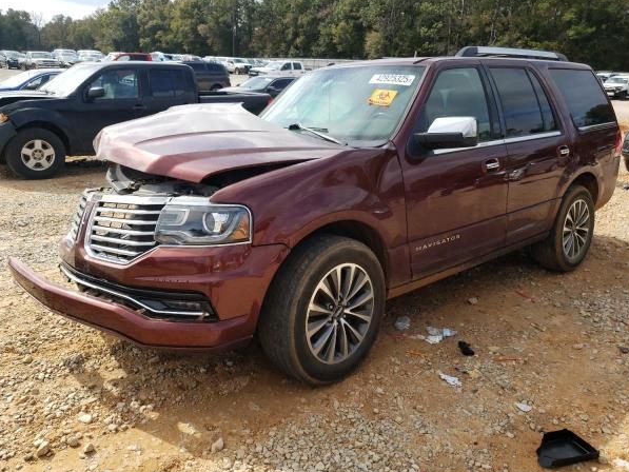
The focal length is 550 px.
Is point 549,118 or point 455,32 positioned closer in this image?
point 549,118

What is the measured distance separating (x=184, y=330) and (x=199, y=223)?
52 cm

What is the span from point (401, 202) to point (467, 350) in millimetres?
1136

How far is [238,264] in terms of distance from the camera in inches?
106

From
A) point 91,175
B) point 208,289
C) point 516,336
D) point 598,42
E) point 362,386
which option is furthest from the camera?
point 598,42

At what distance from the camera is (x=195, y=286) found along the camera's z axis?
265 cm

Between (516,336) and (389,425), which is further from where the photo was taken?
(516,336)

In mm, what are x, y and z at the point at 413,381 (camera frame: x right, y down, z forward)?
(599, 882, 3330)

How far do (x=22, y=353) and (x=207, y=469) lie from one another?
65.1 inches

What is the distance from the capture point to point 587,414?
3.10m

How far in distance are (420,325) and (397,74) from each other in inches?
71.6

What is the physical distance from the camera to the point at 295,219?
112 inches

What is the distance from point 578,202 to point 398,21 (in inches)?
2631

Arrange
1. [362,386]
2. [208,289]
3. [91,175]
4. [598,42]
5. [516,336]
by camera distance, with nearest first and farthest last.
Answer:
[208,289] → [362,386] → [516,336] → [91,175] → [598,42]

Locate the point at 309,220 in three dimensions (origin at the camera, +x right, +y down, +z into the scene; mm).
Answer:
(-27, -81, 2904)

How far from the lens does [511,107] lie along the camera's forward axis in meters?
4.30

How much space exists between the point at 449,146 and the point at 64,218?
5.07 meters

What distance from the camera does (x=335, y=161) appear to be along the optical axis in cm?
311

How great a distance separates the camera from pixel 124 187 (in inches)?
122

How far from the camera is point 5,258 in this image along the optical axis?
5.18m

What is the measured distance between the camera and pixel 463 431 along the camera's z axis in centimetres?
292

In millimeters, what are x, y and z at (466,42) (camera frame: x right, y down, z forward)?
(17315, -22060, 62318)
